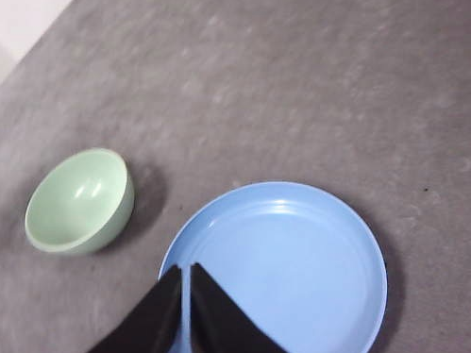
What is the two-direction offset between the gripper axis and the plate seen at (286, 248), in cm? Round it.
It's 9cm right and 13cm down.
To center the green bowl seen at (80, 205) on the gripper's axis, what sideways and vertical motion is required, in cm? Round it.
Shift 13cm left and 16cm down.
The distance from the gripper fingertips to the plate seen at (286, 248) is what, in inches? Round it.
That's about 11in.
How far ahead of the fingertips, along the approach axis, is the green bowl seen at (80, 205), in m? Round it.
The green bowl seen at (80, 205): 0.39m.
